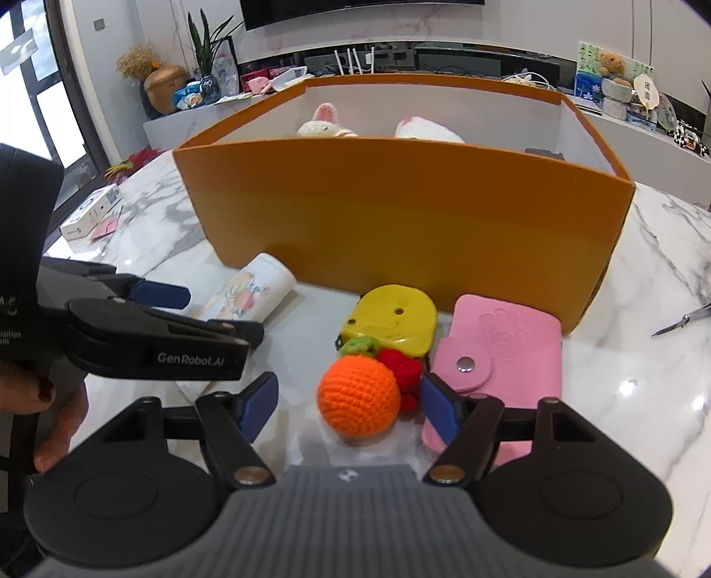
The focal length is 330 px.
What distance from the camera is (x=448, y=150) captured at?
141 millimetres

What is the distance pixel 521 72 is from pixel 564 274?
157.4 centimetres

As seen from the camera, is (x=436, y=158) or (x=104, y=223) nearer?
(x=436, y=158)

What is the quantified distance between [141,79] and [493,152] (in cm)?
259.8

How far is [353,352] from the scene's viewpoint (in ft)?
0.553

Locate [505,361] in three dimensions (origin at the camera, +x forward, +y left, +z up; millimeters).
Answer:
(168, -85, -34)

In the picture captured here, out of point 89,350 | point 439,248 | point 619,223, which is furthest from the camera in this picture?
point 439,248

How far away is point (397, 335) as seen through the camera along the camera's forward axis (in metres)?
0.191

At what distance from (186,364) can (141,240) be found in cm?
32.2

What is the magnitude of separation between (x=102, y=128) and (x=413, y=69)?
2.189 metres

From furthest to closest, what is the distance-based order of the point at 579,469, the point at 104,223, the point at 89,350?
the point at 104,223
the point at 89,350
the point at 579,469

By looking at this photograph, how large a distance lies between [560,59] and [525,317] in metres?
1.590

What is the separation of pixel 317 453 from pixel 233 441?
4.43 inches

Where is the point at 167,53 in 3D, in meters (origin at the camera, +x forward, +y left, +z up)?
(1.593, 1.282, 1.738)

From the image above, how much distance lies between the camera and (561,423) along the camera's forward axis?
0.250 feet

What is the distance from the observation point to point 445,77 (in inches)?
10.96

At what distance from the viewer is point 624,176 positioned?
118 millimetres

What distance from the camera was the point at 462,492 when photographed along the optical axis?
5.0cm

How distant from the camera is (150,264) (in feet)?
1.040

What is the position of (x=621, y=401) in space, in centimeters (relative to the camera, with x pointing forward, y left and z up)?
(15.2, -17.3, -6.5)

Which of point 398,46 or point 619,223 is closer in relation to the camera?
point 619,223

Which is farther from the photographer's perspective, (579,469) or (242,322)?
(242,322)

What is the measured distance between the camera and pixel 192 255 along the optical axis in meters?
0.314
